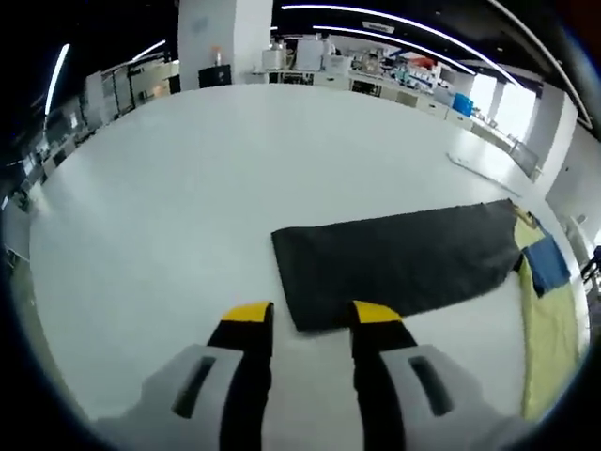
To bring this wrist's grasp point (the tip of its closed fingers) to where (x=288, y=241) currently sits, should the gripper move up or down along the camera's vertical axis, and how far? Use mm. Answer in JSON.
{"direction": "up", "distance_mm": 35}

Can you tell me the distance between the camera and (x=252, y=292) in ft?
0.448

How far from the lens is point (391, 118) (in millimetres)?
508

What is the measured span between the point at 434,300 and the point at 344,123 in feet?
1.357

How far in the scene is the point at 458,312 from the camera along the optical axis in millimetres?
127

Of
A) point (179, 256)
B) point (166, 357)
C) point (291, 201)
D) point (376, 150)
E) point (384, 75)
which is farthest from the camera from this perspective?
point (384, 75)

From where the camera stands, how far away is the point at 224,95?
2.152ft

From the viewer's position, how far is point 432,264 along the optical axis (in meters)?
0.158

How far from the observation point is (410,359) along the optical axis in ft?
0.183

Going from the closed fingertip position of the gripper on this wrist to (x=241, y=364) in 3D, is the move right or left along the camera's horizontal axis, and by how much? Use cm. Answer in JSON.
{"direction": "left", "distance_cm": 2.2}

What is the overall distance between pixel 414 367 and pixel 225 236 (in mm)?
173

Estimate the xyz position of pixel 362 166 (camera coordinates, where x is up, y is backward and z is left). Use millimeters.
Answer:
(83, -280, -79)

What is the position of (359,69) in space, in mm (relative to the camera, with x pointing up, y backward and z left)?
(4214, -4117, -1380)

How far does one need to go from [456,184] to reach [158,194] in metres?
0.471

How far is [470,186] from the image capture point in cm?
28.2

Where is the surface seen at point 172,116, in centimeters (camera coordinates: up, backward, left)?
(38.6, -51.4, 49.4)

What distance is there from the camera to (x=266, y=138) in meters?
0.337

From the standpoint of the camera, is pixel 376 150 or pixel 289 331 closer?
pixel 289 331

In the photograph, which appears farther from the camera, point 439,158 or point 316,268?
point 439,158

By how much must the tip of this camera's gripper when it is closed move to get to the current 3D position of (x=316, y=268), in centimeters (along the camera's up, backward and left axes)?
(1.5, -2.8, -0.9)

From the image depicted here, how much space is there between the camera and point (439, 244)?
6.83 inches

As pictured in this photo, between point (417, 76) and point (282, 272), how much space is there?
20.769 feet

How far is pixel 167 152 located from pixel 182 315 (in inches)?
13.08

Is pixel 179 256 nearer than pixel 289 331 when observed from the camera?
No

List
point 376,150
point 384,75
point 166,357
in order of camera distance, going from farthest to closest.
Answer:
point 384,75 > point 376,150 > point 166,357

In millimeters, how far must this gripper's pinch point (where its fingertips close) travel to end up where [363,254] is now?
68

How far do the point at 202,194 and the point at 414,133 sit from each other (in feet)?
1.663
